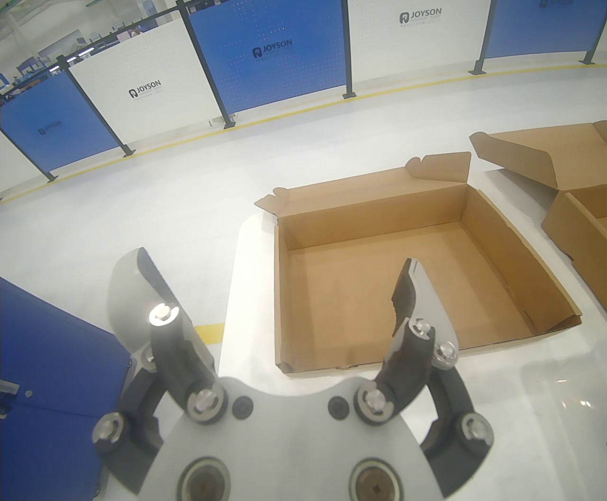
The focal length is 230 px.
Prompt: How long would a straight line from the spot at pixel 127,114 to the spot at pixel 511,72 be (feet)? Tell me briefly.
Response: Best guess: 15.2 ft.

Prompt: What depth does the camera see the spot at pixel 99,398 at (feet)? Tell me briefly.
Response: Estimated at 3.1 ft.

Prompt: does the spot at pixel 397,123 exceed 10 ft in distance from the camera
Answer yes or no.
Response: no

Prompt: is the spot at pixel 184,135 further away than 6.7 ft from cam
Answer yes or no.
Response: yes

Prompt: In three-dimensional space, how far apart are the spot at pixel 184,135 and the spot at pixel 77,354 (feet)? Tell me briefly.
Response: Roughly 9.7 ft in a straight line.

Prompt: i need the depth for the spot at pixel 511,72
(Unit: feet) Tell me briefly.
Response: Depth: 7.6 ft.

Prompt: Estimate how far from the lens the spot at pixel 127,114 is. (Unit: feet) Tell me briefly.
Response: Close to 8.9 ft.

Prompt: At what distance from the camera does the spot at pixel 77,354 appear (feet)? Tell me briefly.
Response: Estimated at 2.9 ft.

